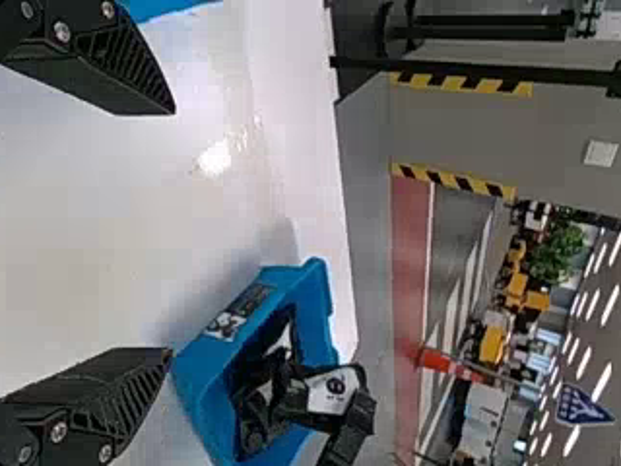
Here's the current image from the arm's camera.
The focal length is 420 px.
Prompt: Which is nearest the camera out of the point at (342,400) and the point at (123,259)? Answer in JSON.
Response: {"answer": "point at (123,259)"}

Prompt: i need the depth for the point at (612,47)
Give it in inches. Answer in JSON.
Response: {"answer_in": 87.4}

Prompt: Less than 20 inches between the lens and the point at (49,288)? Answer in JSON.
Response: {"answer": true}

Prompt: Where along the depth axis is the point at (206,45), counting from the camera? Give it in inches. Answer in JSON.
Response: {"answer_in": 15.5}

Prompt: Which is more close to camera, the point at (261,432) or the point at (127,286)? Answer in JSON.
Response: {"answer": "point at (127,286)"}

